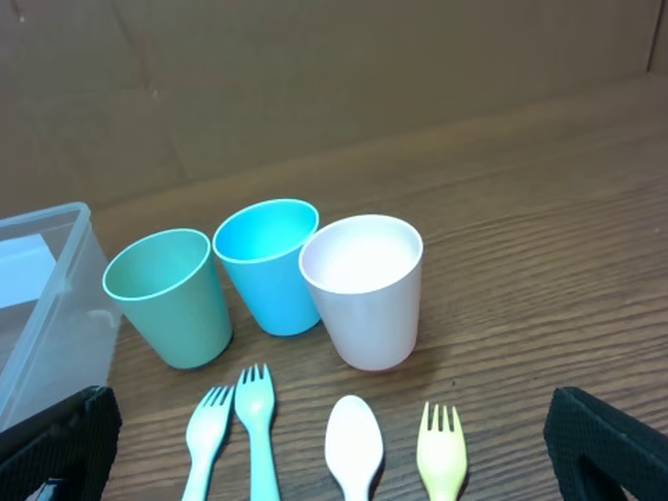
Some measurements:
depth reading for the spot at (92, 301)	34.8 cm.
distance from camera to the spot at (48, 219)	36.1 cm.
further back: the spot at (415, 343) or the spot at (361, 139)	The spot at (361, 139).
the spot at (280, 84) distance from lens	56.2 cm.
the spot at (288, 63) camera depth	55.0 cm.
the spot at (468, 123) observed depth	61.0 cm.
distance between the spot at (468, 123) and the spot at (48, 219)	50.5 cm.
